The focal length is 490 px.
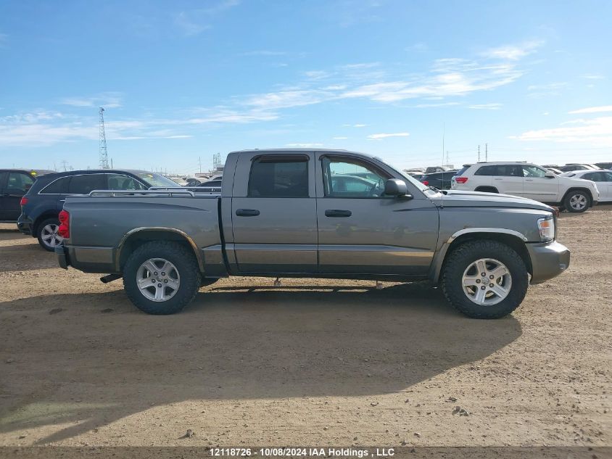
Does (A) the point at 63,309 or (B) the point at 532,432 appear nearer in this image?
(B) the point at 532,432

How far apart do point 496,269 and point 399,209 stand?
1241 mm

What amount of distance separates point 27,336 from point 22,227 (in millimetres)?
6591

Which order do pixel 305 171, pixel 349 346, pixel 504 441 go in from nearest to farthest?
pixel 504 441, pixel 349 346, pixel 305 171

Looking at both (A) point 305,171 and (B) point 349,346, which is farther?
(A) point 305,171

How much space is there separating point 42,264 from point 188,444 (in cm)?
741

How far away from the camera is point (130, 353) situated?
15.2 ft

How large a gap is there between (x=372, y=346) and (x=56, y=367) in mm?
2845

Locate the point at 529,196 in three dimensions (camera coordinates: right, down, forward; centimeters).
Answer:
(781, -116, 1726)

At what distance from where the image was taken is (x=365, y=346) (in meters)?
4.71

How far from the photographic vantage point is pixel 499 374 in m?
4.08

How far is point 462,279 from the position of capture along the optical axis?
17.9 ft

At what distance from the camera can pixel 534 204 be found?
221 inches

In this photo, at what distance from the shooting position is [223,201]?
18.8 feet

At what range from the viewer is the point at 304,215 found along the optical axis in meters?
5.61

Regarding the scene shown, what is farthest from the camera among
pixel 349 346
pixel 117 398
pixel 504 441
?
pixel 349 346

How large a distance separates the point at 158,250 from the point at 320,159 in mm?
2179

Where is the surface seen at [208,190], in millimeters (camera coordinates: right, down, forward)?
(-1382, -555, 7003)

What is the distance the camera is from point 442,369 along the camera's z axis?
4204 millimetres

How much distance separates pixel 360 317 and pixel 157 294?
2.39 metres

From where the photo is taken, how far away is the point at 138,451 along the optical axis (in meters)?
3.04

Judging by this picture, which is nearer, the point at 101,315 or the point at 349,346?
the point at 349,346

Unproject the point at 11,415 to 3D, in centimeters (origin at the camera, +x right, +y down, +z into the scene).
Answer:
(-209, 132, 350)
